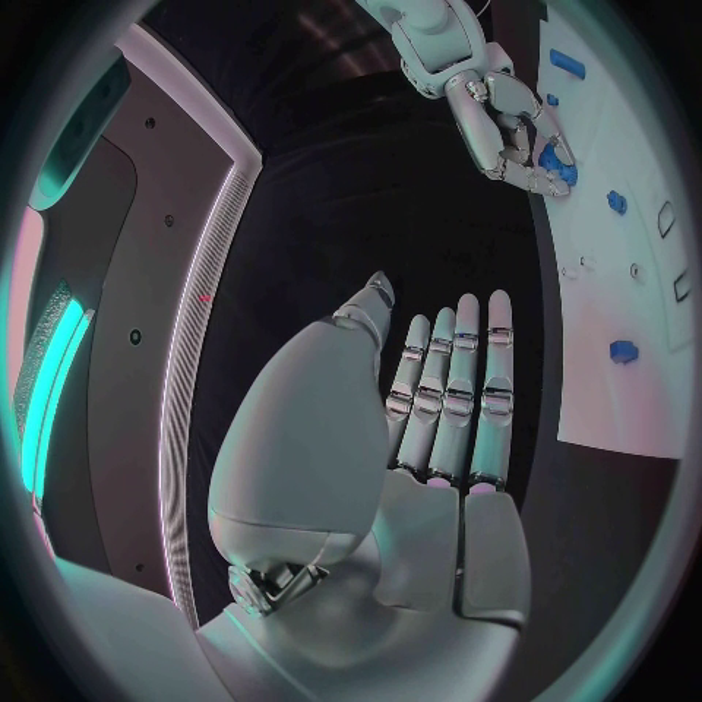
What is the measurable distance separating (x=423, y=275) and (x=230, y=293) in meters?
1.110

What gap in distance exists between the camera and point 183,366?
100.7 cm

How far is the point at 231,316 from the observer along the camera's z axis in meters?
1.039

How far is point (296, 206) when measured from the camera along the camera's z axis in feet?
3.373

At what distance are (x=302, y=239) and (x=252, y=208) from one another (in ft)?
2.199

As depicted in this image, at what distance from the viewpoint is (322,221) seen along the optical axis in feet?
3.048

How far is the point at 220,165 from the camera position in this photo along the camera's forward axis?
1091mm

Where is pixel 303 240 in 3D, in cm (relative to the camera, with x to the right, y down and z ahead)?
(-26.0, -46.4, 94.7)

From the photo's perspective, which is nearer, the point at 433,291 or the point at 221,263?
the point at 433,291

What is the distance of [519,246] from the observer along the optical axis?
1.904ft

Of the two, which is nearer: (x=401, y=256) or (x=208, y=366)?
(x=401, y=256)

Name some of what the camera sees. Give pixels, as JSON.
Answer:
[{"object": "board", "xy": [614, 294]}]

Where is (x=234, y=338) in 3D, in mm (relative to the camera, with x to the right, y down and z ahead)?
(-663, -64, 993)

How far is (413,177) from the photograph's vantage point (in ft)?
2.635

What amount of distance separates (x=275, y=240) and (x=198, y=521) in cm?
147.0

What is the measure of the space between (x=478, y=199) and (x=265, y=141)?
1695 mm

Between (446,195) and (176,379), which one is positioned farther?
(176,379)

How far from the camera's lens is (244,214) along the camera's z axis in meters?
1.238
